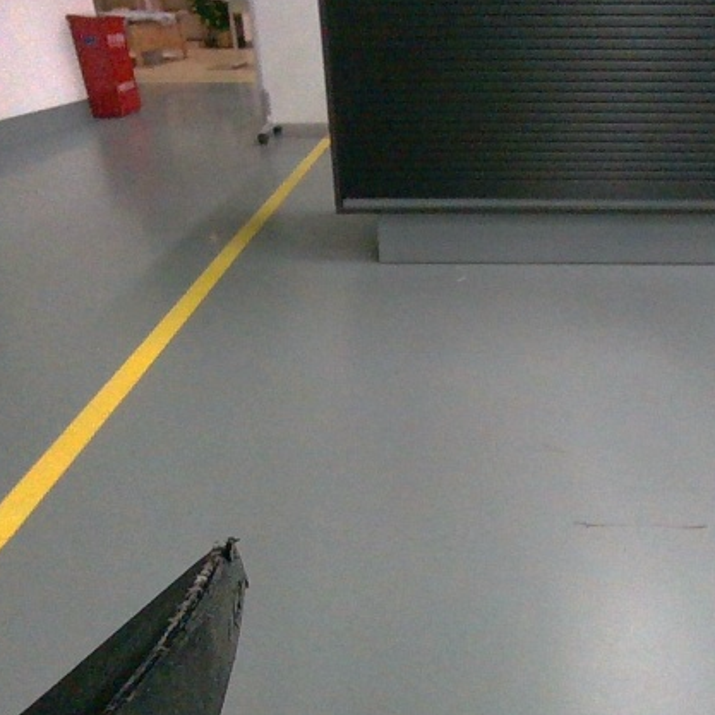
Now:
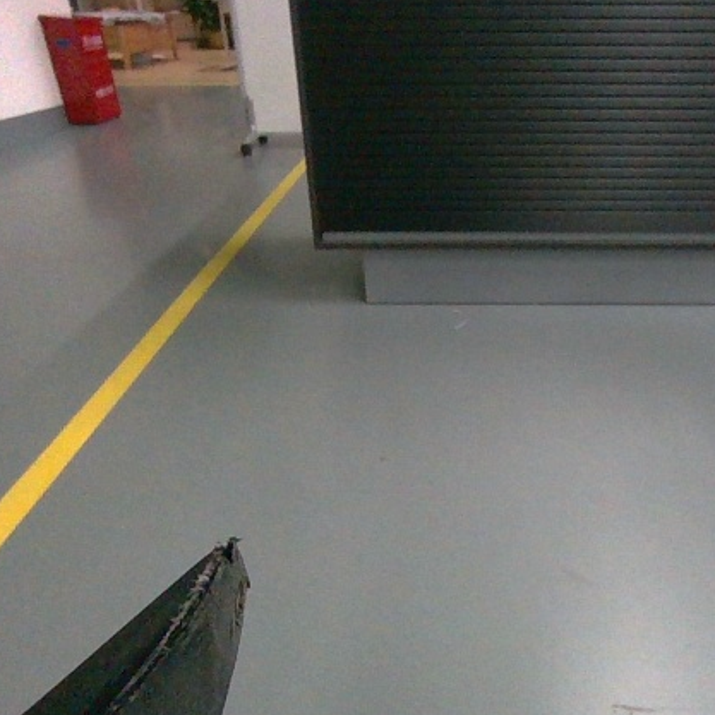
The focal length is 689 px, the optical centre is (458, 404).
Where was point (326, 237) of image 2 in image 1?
[346, 203]
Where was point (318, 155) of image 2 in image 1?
[339, 132]
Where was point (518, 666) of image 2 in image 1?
[513, 508]
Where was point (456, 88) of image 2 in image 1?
[460, 74]
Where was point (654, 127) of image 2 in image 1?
[628, 108]
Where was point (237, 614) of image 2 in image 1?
on the gripper
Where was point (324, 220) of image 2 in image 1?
[345, 187]
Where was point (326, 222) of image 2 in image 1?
[347, 189]
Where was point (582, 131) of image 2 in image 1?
[567, 111]
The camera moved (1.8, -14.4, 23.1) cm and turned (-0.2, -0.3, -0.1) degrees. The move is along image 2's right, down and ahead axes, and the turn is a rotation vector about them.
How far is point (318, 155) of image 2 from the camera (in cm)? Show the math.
In image 1: (339, 132)
Lens distortion: small
With the camera's turn undone = (339, 132) rotated by (0.2, 0.3, 0.1) degrees = (343, 129)
Disparity in y = 129 - 155 = -26 px
Pixels from centre = 129 - 404 = -275 px
Depth = (focal length * move down - pixels from centre * move ahead) / disparity = (689 * (-14.4) - (-275) * 23.1) / (-26) = (-9921.6 - (-6352.5)) / (-26) = -3569.1 / (-26) = 137.3 cm
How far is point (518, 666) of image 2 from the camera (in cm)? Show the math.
In image 1: (513, 508)
Lens distortion: small
With the camera's turn undone = (513, 508) rotated by (0.2, 0.3, 0.1) degrees = (516, 506)
Disparity in y = 506 - 666 = -160 px
Pixels from centre = 506 - 404 = 102 px
Depth = (focal length * move down - pixels from centre * move ahead) / disparity = (689 * (-14.4) - 102 * 23.1) / (-160) = (-9921.6 - 2356.2) / (-160) = -12277.8 / (-160) = 76.7 cm
